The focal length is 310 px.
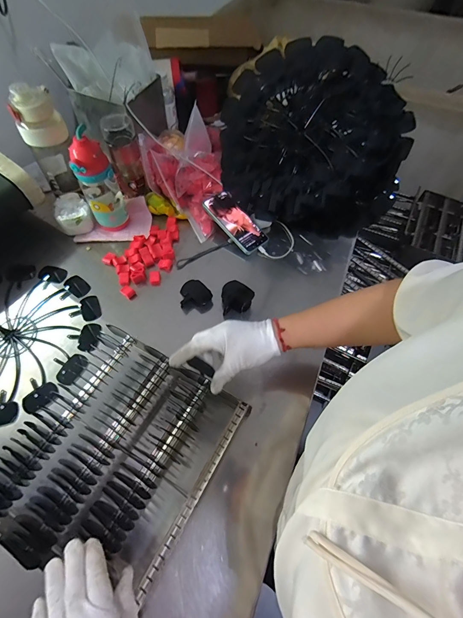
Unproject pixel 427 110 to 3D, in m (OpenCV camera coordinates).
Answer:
(0.669, -0.676, 1.057)

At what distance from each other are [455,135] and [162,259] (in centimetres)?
121.6

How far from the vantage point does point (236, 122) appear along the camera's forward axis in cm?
70.8

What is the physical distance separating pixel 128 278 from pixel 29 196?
0.266 metres

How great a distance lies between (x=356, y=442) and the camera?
0.834 feet

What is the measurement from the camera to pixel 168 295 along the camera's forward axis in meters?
0.657

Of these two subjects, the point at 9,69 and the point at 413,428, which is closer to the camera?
the point at 413,428

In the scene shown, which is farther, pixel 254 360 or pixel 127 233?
pixel 127 233

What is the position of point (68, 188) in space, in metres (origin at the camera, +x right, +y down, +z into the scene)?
(-0.379, -0.280, 0.720)

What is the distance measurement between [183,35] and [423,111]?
825mm

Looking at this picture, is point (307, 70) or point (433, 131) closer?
point (307, 70)

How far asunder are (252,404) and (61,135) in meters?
0.694

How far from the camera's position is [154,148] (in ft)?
2.316

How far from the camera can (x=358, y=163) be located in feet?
2.165

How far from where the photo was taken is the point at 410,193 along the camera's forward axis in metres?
1.190

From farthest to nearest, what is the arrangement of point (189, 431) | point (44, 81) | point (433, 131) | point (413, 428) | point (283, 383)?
point (433, 131) → point (44, 81) → point (283, 383) → point (189, 431) → point (413, 428)

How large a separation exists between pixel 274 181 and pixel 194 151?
0.231 metres

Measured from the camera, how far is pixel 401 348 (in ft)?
0.925

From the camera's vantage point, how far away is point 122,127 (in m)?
0.656

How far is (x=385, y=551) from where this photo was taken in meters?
0.204

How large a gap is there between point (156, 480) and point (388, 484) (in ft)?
1.446

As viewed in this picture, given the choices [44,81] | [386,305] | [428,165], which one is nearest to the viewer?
[386,305]

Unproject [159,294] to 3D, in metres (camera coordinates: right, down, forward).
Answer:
(-0.153, -0.031, 0.656)
